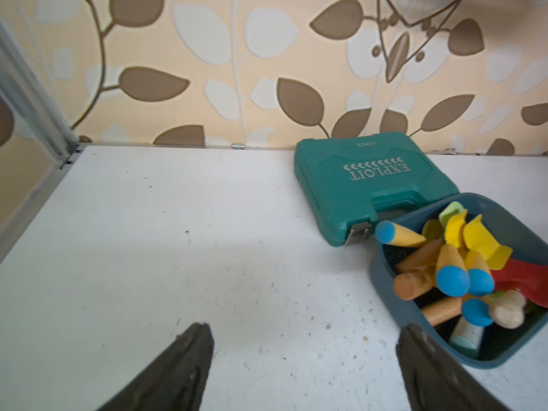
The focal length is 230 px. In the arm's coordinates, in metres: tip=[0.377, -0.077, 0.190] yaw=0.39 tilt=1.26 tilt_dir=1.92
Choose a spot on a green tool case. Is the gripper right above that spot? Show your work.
Green tool case: at (362, 177)
Where the gripper would land: (279, 401)
Offset right in the image ≈ 0.108 m
Offset up in the image ≈ 0.260 m
Image right, in the arm's axes = (cos(yaw), sin(yaw)) = (cos(0.39), sin(0.39)) = (0.925, 0.380)
Image up, in the arm's axes = (-sin(yaw), cos(yaw)) = (-0.380, 0.925)
Move = offset right · image right + offset up · image up = 0.108 · (0.925, 0.380) + 0.260 · (-0.380, 0.925) = (0.001, 0.282) m
Target = tip + move = (0.377, -0.077) + (0.001, 0.282) = (0.378, 0.205) m
Length of the move = √(0.001² + 0.282²) = 0.282 m
Lined up (within 0.02 m)? 0.282 ≥ 0.02, so no
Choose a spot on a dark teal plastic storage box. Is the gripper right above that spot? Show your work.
Dark teal plastic storage box: at (501, 341)
Where the gripper would land: (279, 401)
Offset right in the image ≈ 0.225 m
Offset up in the image ≈ 0.044 m
Image right, in the arm's axes = (cos(yaw), sin(yaw)) = (cos(0.39), sin(0.39)) = (0.925, 0.380)
Image up, in the arm's axes = (-sin(yaw), cos(yaw)) = (-0.380, 0.925)
Move = offset right · image right + offset up · image up = 0.225 · (0.925, 0.380) + 0.044 · (-0.380, 0.925) = (0.191, 0.126) m
Target = tip + move = (0.377, -0.077) + (0.191, 0.126) = (0.568, 0.049) m
Length of the move = √(0.191² + 0.126²) = 0.229 m
Lined up (within 0.02 m)? 0.229 ≥ 0.02, so no
